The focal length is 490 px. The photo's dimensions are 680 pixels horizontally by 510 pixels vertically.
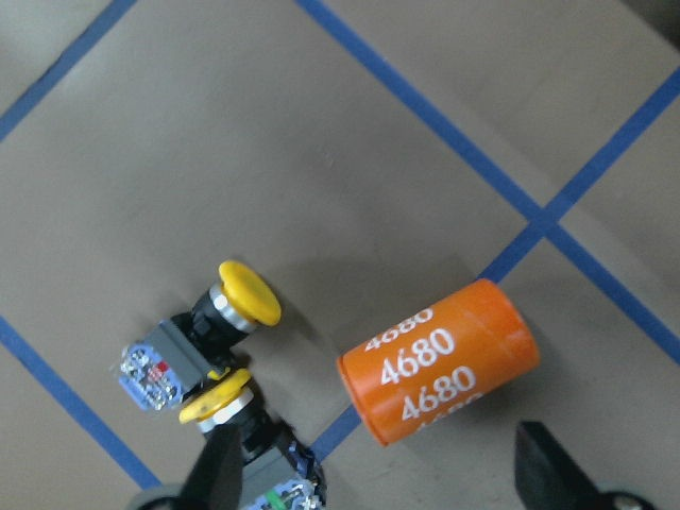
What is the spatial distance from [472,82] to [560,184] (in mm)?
69

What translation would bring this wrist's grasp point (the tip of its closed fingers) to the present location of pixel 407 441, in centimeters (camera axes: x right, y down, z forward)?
(2.0, 3.7, 8.9)

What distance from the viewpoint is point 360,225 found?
0.835 feet

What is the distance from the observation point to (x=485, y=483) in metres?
0.248

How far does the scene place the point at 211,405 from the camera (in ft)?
0.717

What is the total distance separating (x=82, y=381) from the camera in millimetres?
257

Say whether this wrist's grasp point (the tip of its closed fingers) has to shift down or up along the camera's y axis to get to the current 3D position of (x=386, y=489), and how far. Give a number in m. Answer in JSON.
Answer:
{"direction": "down", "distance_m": 0.061}

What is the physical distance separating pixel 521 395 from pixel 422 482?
0.219 feet

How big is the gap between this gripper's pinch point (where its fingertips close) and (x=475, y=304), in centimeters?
7.9

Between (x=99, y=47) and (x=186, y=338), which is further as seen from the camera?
(x=99, y=47)

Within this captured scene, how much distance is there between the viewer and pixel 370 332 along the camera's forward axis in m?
0.253

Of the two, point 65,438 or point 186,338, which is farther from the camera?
point 65,438

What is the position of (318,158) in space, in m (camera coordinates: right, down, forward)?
(-0.014, -0.050, 0.256)

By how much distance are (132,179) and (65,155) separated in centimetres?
3.9

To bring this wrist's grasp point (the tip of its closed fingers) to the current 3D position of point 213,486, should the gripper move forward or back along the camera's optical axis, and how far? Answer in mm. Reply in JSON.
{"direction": "back", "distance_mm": 46}

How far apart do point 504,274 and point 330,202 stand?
96 mm

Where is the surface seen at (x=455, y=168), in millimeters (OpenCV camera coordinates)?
(57, -44, 253)

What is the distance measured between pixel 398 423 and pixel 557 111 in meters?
0.174

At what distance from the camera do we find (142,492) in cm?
25.4

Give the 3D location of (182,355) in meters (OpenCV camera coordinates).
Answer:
(-0.074, 0.046, 0.225)

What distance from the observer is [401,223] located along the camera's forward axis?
0.254 m

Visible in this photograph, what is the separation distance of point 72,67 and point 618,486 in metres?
0.357

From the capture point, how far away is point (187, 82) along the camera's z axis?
0.851 feet

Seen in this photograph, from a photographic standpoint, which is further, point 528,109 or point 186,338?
point 528,109

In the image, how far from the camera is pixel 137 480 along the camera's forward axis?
254 millimetres
